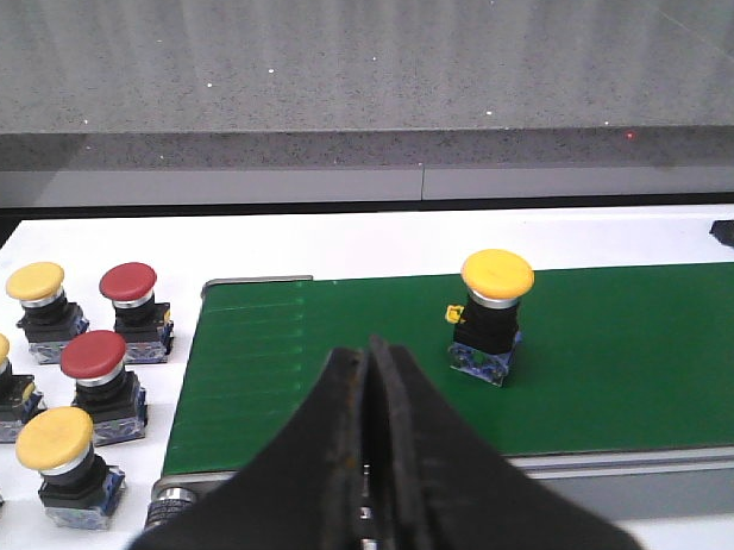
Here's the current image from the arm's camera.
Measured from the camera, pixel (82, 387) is 36.1 cm away.
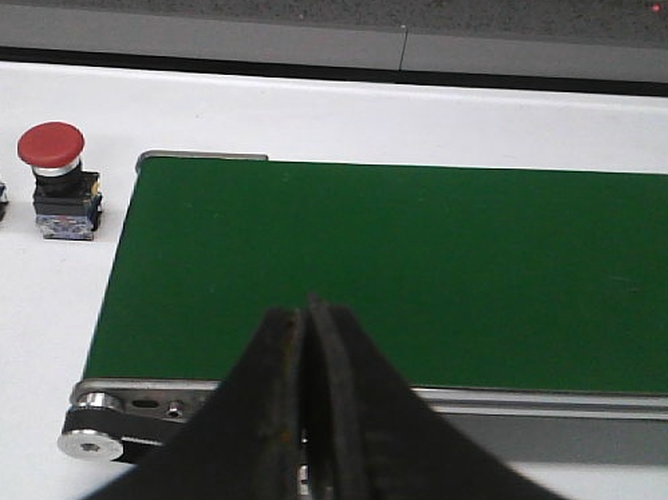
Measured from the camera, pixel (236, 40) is 54.8 cm away.
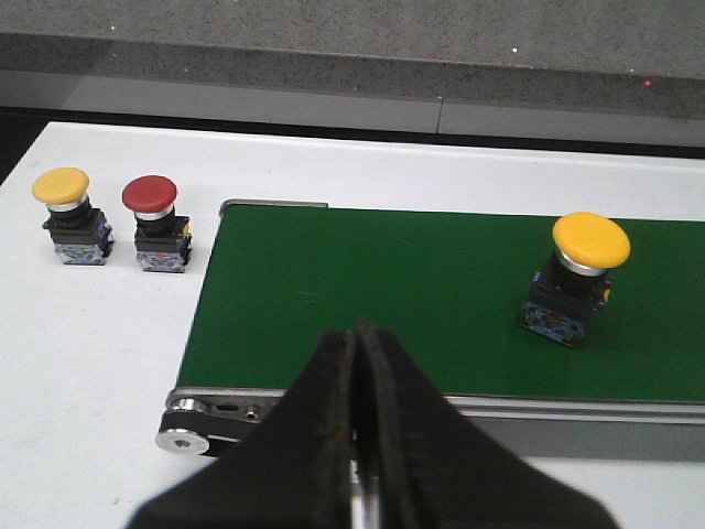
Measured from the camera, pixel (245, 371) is 30.5 cm away.
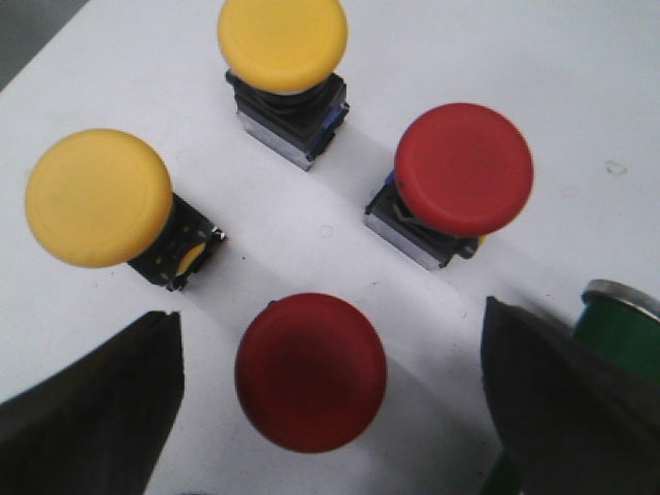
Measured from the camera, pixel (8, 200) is 21.1 cm away.
